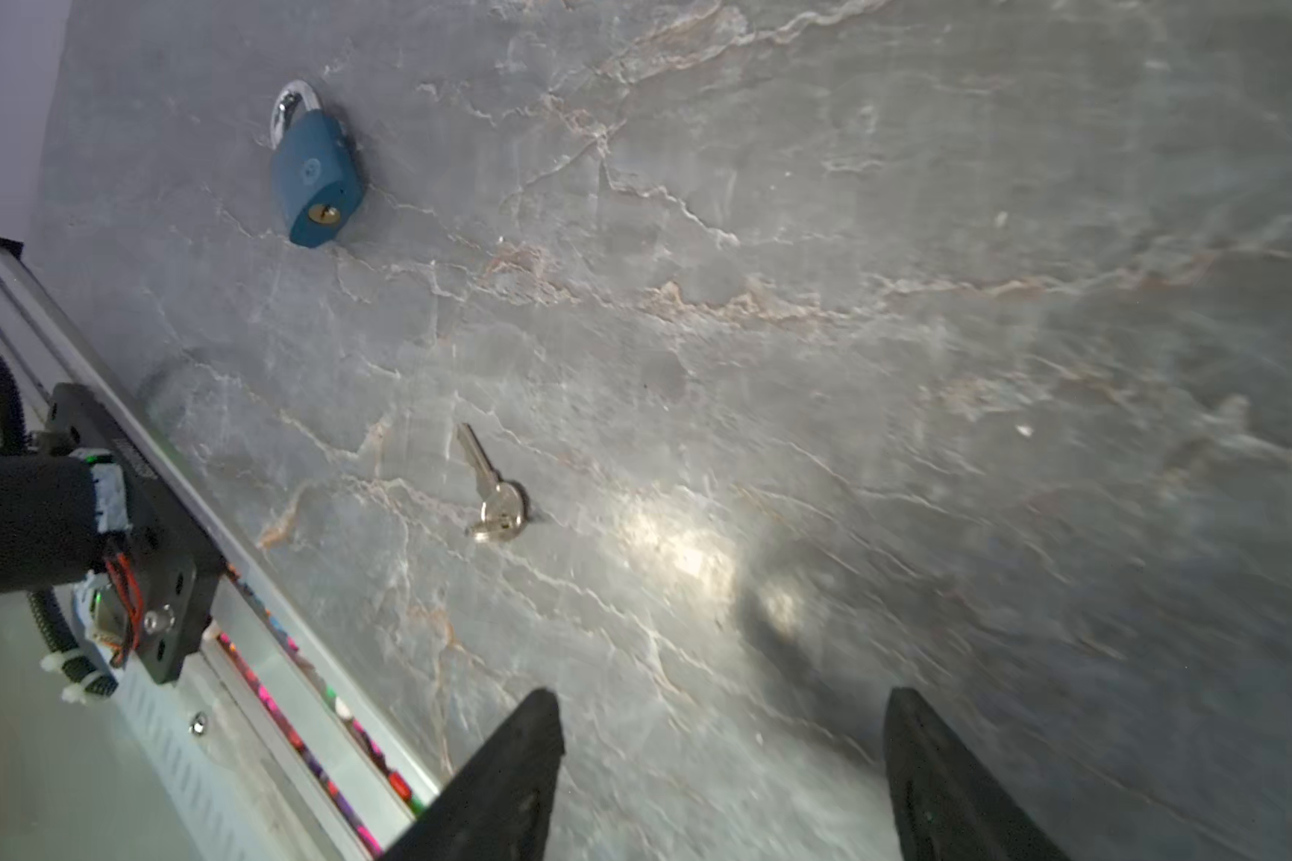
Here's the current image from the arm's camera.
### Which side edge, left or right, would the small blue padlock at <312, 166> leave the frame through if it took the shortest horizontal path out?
left

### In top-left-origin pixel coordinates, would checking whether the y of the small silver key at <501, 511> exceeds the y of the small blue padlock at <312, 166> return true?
yes

